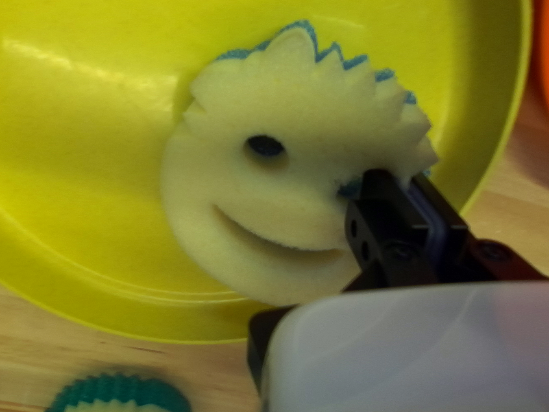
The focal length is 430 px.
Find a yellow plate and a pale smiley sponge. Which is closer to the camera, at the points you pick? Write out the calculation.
Yellow plate: pixel (30, 168), depth ≈ 20.1 cm
Pale smiley sponge: pixel (290, 103), depth ≈ 14.0 cm
Depths: 14.0 < 20.1
Closer: pale smiley sponge
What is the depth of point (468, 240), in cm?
11.5
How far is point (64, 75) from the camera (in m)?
0.179
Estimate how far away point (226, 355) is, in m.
0.280
